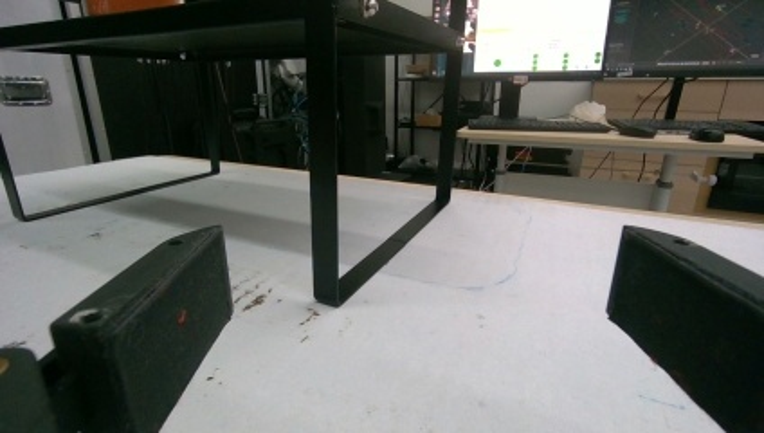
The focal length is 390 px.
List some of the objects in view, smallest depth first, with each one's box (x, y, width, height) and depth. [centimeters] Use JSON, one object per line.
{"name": "black metal shelf", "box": [0, 0, 467, 307], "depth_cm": 16.1}
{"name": "white desk", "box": [0, 159, 764, 274], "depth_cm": 19.6}
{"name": "black metal stand", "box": [306, 0, 155, 307], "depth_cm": 19.9}
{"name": "black computer mouse", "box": [688, 128, 36, 15], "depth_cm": 97.2}
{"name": "white desk", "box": [458, 128, 306, 83], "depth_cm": 98.1}
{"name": "black keyboard", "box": [607, 119, 157, 20], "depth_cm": 106.6}
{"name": "black computer mouse", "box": [618, 124, 40, 15], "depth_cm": 108.9}
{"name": "computer monitor", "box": [605, 0, 159, 78], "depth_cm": 125.5}
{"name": "black metal stand", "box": [665, 78, 22, 41], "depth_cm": 131.8}
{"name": "crumpled white tissue", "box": [569, 101, 38, 22], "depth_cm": 132.8}
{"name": "black keyboard", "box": [468, 115, 145, 19], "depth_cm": 138.3}
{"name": "computer monitor", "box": [465, 0, 149, 117], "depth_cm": 138.3}

